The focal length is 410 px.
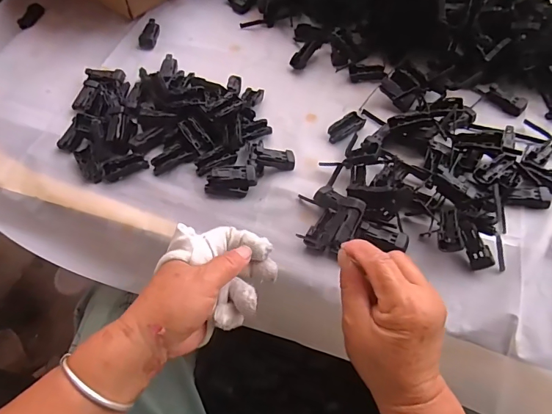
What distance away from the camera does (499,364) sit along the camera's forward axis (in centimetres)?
36.0

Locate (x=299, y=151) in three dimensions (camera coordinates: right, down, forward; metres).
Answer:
(0.028, -0.064, 0.474)

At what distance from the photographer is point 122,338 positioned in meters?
0.294

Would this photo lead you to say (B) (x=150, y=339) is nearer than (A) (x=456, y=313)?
Yes

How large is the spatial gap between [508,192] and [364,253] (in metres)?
0.215

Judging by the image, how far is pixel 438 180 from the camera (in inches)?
16.66

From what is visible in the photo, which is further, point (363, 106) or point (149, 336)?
point (363, 106)

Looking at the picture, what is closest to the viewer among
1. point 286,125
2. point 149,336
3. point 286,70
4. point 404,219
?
point 149,336

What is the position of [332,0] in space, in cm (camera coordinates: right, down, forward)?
(7.9, -29.0, 57.4)

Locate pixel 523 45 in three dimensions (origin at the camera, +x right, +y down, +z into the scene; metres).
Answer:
(0.295, -0.193, 0.488)

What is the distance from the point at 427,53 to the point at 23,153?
51.9 centimetres

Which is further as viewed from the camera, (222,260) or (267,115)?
(267,115)

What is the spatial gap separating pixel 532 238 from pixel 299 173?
24.3cm

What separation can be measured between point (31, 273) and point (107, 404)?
2.327ft

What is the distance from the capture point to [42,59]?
0.567 meters

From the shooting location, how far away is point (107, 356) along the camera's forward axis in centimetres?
28.6

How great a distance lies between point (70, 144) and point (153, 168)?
0.104 m

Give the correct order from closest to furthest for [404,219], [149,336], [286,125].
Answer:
[149,336]
[404,219]
[286,125]

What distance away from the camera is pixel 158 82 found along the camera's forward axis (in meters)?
0.499

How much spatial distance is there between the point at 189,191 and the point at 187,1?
1.159 feet

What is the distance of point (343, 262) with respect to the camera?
318 mm

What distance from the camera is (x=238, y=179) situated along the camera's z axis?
432 millimetres

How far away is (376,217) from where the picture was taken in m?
0.425
